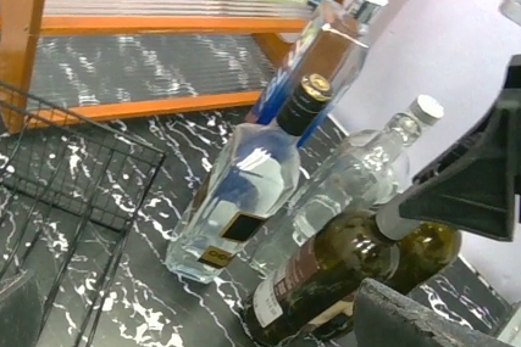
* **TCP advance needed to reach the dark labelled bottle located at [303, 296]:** 19 cm
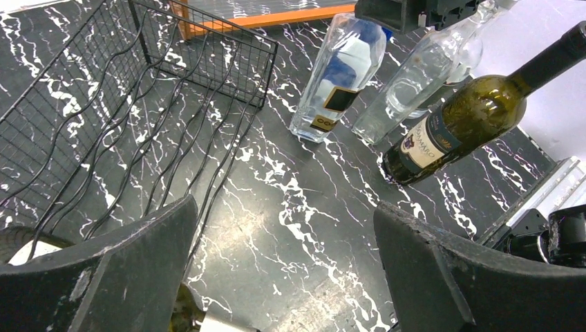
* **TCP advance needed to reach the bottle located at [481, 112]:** 18 cm
